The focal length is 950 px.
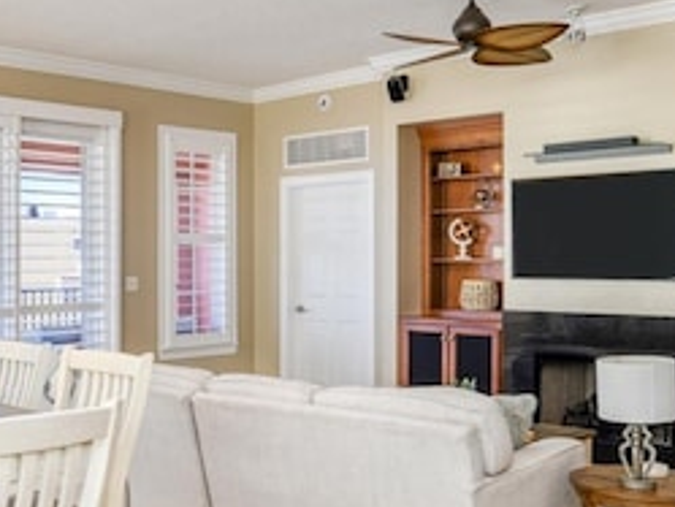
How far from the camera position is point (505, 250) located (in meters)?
6.60

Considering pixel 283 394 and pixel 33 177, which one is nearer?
pixel 283 394

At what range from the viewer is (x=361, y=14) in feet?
19.0

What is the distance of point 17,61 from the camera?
6.36 m

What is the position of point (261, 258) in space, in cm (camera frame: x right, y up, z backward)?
(-67, -5, -808)

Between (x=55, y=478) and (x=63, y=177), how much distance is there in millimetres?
5126

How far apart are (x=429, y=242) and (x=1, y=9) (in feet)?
12.2

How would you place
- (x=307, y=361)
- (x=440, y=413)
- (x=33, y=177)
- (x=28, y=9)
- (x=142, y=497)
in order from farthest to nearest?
(x=307, y=361)
(x=33, y=177)
(x=28, y=9)
(x=142, y=497)
(x=440, y=413)

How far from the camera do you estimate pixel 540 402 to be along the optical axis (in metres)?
6.42

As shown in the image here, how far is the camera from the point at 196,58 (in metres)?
6.82

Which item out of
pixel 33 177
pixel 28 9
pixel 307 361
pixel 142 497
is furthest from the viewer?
pixel 307 361

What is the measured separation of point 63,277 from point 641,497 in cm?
457

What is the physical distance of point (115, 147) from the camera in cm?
699

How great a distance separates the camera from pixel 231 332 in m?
7.93

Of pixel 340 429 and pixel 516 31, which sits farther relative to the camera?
pixel 516 31

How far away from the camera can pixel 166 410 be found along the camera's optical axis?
12.5ft

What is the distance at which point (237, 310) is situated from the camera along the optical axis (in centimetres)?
797

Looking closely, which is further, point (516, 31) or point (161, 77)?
point (161, 77)

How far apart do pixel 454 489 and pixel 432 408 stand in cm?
27

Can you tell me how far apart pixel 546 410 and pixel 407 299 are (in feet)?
4.58

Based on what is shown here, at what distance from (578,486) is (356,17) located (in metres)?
3.37

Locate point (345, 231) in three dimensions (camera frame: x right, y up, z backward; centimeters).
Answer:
(4, 17, -756)

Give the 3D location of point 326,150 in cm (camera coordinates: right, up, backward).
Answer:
(-11, 82, -766)
